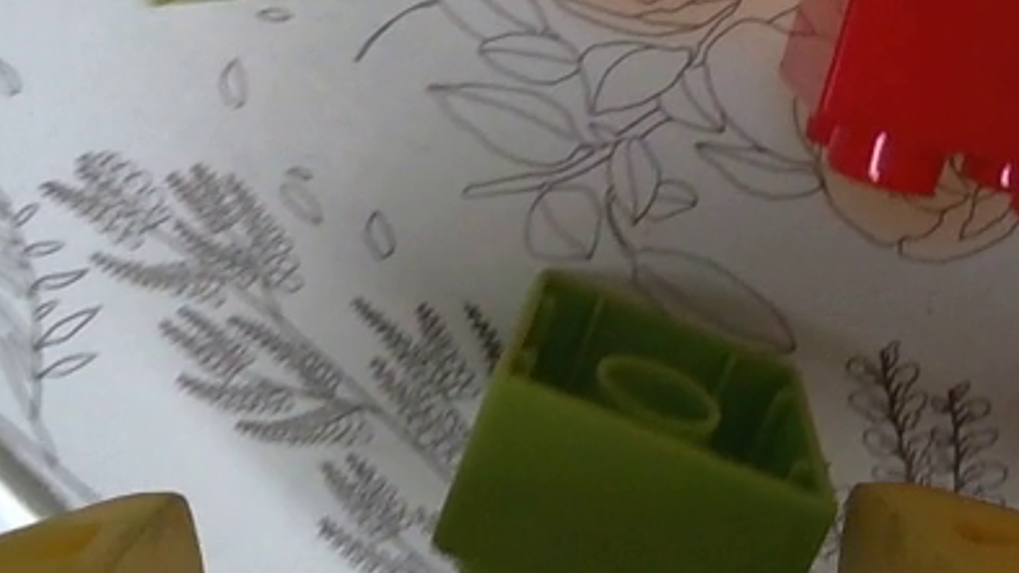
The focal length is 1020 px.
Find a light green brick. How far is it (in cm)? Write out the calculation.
Location: (636, 475)
Endpoints: (482, 413), (812, 557)
Apparent span = √((812 - 482)² + (557 - 413)²) = 360 px
Actual span ≈ 3.0 cm
Depth = focal length · actual span / apparent span = 1020 · 3.0 / 360 = 8.5 cm
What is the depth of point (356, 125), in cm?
11.8
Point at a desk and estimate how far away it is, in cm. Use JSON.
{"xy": [60, 177], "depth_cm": 12.6}
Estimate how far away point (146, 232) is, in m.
0.125
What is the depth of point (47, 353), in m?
0.130
